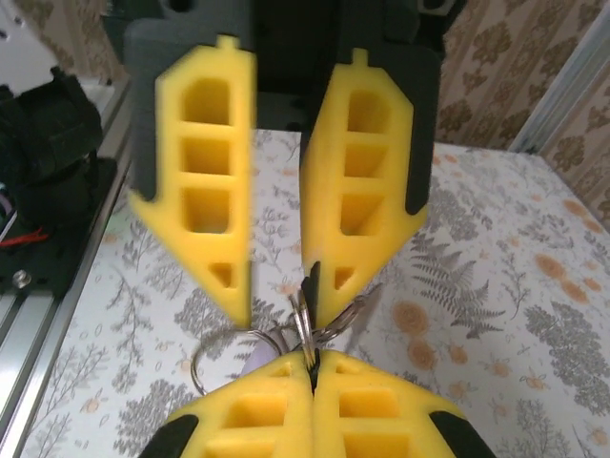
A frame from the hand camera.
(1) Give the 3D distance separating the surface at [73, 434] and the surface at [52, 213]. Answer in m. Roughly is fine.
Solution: 0.20 m.
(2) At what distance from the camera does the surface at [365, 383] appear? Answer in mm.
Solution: 73 mm.
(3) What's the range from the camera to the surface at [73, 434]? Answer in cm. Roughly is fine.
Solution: 26 cm.
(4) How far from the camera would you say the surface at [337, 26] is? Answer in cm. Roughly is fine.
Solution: 9 cm.
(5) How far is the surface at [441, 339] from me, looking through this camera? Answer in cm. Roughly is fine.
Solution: 38 cm.
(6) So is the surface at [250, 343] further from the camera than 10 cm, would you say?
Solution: Yes.
